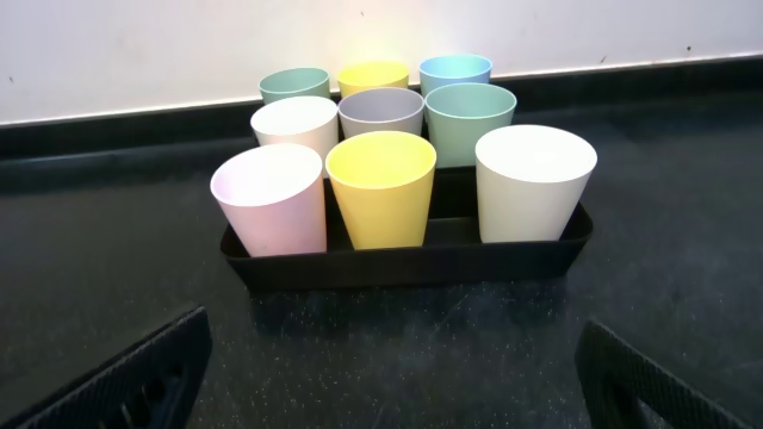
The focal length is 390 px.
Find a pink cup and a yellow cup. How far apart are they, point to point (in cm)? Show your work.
Pink cup: at (272, 201), depth ~ 23.4 cm
Yellow cup: at (382, 187), depth ~ 23.7 cm
Gap across the image ~ 6.7 cm
Depth gap = 23.7 - 23.4 = 0.3 cm
Distance = sqrt(gap across the image**2 + depth gap**2) = sqrt(6.7**2 + 0.3**2) = 6.7 cm
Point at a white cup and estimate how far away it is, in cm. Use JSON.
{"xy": [535, 182], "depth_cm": 22.9}
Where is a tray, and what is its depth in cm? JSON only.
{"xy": [405, 265], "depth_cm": 27.1}
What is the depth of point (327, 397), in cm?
22.6
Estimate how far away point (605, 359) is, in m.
0.078
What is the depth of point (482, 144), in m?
0.268
